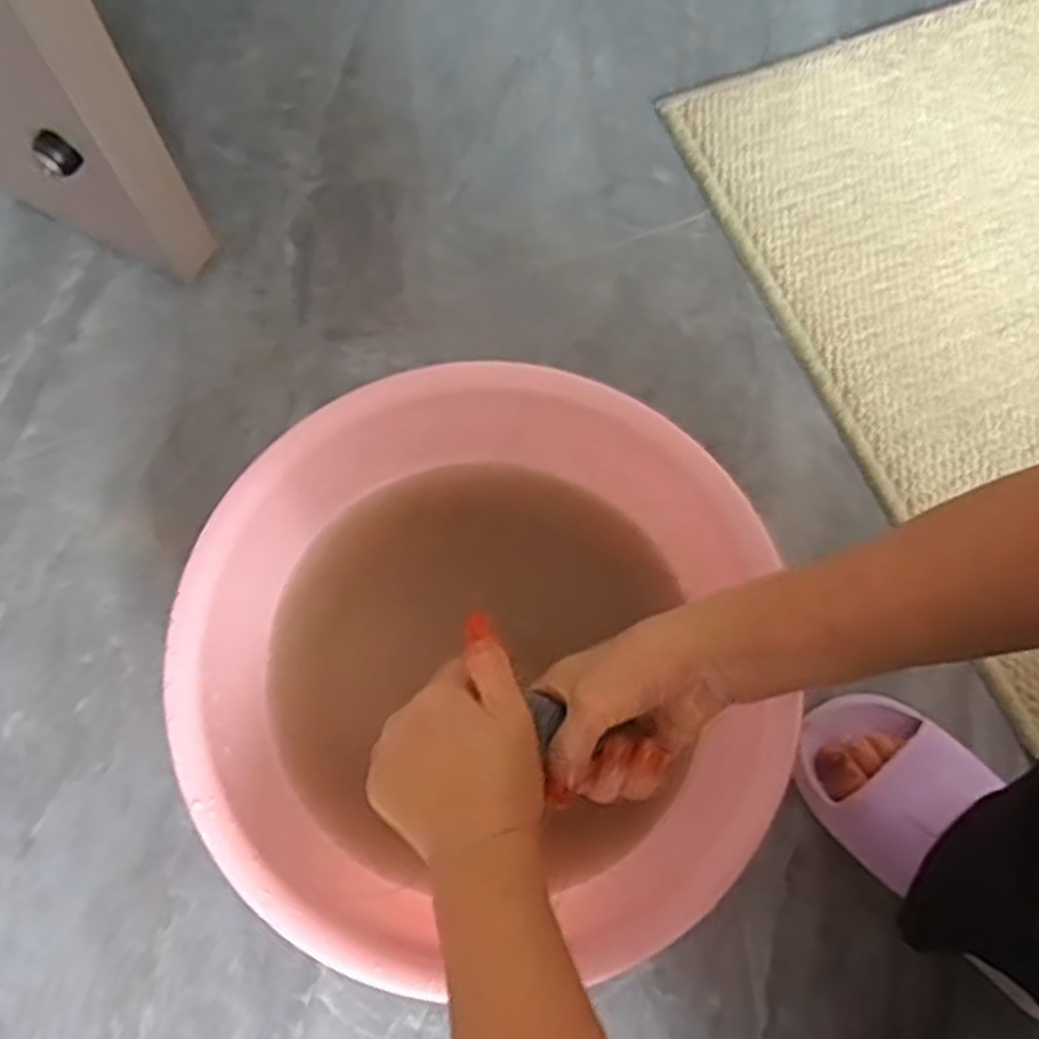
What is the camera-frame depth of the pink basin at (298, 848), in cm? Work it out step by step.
Edge pixels: (440, 364), (440, 1004)
Actual size across the view ≈ 41.7 cm
Size in pixels = 1004 - 364 = 640 px
Focal length ≈ 880 px
Distance = focal length · actual size / size in pixels = 880 · 41.7 / 640 = 57.3 cm
